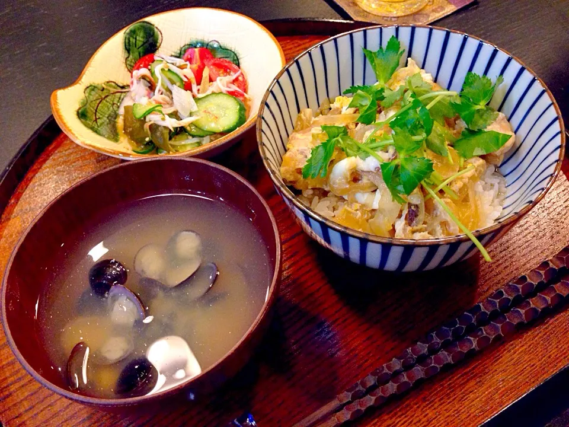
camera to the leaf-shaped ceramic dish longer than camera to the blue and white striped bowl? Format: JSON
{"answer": true}
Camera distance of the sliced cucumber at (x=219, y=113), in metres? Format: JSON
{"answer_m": 0.361}
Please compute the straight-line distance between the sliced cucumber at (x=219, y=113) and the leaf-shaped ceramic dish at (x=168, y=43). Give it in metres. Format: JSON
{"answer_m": 0.074}
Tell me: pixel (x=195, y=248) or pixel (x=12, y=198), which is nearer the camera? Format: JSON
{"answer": "pixel (x=195, y=248)"}
